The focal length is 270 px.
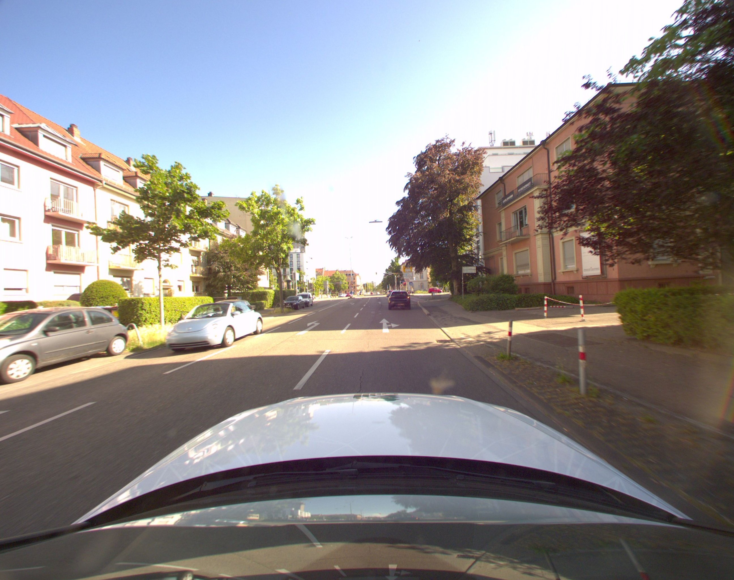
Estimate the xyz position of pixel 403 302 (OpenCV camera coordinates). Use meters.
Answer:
(2.36, 1.04, 20.85)

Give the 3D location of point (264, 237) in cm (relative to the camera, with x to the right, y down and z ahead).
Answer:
(-934, -434, 2380)

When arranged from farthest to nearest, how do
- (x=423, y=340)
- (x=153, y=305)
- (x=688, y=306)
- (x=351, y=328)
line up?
1. (x=153, y=305)
2. (x=351, y=328)
3. (x=423, y=340)
4. (x=688, y=306)

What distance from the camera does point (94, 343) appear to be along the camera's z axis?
7.53 m

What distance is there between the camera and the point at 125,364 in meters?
7.39

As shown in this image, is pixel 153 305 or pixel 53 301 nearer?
pixel 153 305

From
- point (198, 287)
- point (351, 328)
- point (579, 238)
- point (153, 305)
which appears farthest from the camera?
point (198, 287)

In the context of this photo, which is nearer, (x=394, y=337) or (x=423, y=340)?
(x=423, y=340)

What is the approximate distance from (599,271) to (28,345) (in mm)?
22647

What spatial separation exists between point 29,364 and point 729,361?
44.1 ft

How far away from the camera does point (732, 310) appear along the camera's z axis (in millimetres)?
4336

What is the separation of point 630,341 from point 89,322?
14.4 meters

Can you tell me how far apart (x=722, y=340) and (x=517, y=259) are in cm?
2013

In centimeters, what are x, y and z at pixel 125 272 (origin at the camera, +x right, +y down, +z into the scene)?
(-2014, -132, 2246)

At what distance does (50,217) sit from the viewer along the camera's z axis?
17101 millimetres

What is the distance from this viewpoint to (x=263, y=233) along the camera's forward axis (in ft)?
76.9

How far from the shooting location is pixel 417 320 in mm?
14006

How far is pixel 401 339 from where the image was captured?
339 inches

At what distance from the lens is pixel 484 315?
1410 cm

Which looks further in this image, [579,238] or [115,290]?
[115,290]

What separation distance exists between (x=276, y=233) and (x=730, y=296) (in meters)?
24.0

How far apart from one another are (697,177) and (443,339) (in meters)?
6.23

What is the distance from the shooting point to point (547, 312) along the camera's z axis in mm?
13417
